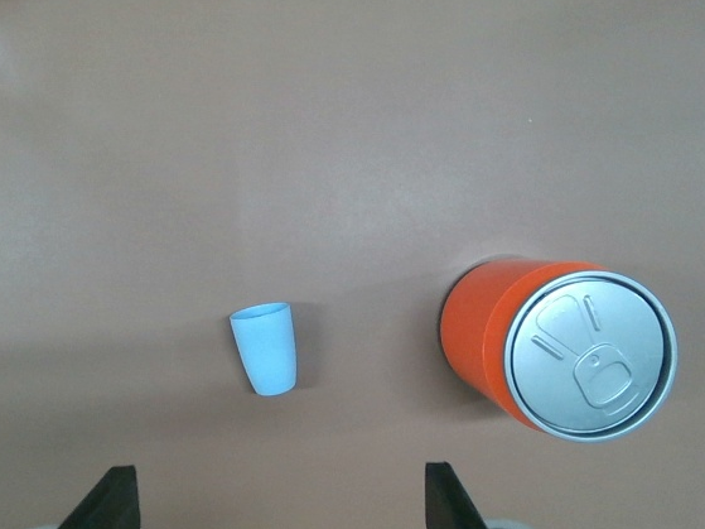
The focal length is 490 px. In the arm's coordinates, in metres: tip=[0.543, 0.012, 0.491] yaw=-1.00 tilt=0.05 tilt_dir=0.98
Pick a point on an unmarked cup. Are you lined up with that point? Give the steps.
Unmarked cup: pixel (262, 328)
Going straight down, the gripper lands at: (311, 313)
Offset right in the picture: about -0.058 m
Offset up in the picture: about -0.013 m
Picture right, in the arm's axes = (cos(yaw), sin(yaw)) = (cos(-1.00), sin(-1.00)) = (0.540, -0.841)
Picture up, in the arm's axes = (-sin(yaw), cos(yaw)) = (0.841, 0.540)
Move = offset right * picture right + offset up * picture up = -0.058 * (0.540, -0.841) + (-0.013) * (0.841, 0.540) = (-0.042, 0.042) m
Target = tip + move = (0.543, 0.012) + (-0.042, 0.042) = (0.501, 0.054) m
Distance to move = sqrt((-0.042)^2 + 0.042^2) = 0.059 m
Lined up (within 0.02 m)? 0.059 >= 0.02, so no
